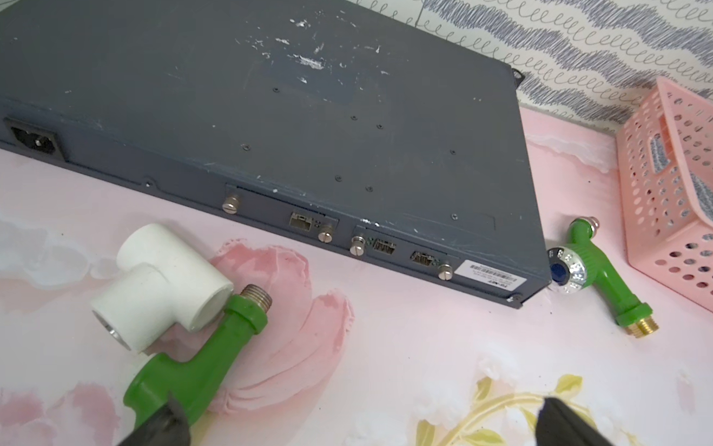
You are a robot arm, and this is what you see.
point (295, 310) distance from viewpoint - 254 millimetres
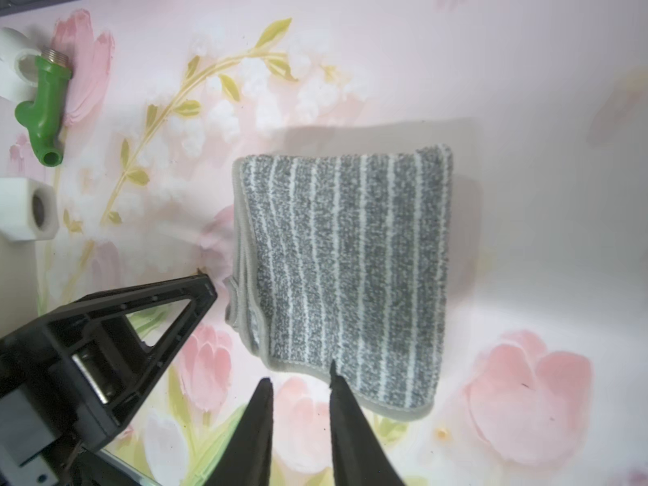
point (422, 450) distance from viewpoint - 173 millimetres
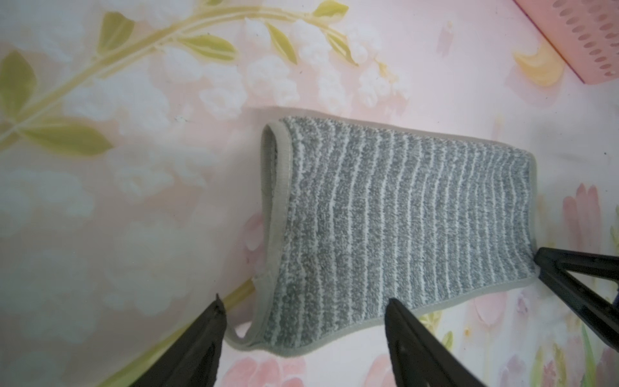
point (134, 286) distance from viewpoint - 107 millimetres
